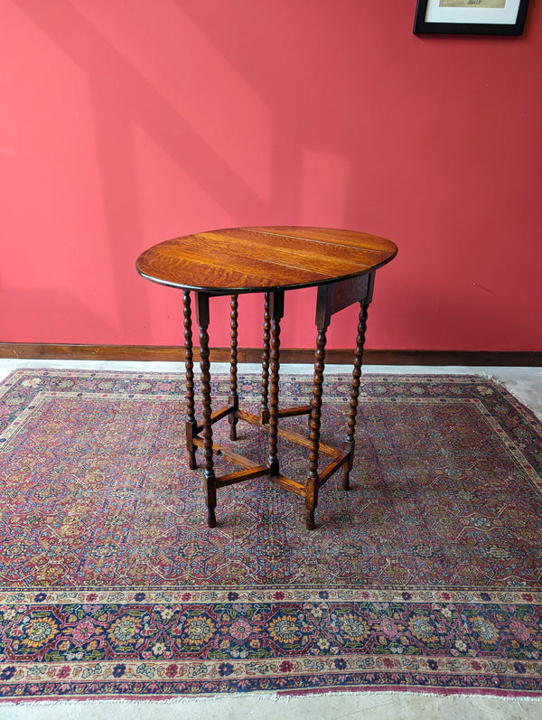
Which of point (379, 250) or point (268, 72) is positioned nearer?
point (379, 250)

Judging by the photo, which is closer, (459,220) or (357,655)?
(357,655)

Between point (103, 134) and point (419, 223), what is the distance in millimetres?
1952

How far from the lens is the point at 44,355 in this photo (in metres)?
3.32

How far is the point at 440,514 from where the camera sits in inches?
80.5

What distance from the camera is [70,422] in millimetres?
2629

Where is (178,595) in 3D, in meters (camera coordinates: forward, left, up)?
(1.67, 0.31, -0.80)

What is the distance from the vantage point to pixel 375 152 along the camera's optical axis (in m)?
2.90

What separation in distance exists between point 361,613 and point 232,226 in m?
2.26

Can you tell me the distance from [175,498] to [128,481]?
253mm

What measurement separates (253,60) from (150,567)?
2.61 meters

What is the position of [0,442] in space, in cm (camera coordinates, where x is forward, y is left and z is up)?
(246, 135, -41)

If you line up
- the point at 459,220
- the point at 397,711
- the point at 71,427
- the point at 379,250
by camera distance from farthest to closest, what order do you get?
1. the point at 459,220
2. the point at 71,427
3. the point at 379,250
4. the point at 397,711

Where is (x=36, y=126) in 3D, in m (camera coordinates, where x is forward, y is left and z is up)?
(2.85, 1.35, 1.35)

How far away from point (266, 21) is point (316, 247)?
1.61 meters

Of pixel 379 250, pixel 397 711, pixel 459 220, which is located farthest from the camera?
pixel 459 220

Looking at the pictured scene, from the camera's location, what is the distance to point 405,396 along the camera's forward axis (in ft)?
9.68

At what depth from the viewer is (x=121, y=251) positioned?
310 cm

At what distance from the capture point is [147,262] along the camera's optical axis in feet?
5.53

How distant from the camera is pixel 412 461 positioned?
238cm

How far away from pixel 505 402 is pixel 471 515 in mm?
1099

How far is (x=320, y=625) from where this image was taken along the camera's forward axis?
1.57 metres

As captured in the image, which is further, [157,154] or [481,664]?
[157,154]
